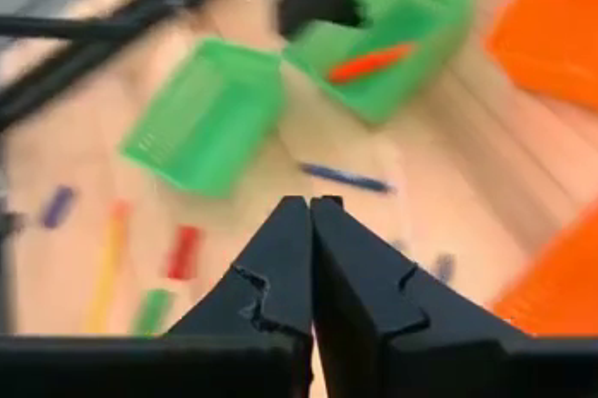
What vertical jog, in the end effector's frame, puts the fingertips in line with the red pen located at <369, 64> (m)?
You'd move 0.076m down.

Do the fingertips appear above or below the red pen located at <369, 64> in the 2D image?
The fingertips appear below the red pen located at <369, 64> in the 2D image.

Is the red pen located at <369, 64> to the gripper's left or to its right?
The red pen located at <369, 64>? right.

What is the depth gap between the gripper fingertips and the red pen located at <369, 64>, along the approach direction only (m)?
0.418m more.

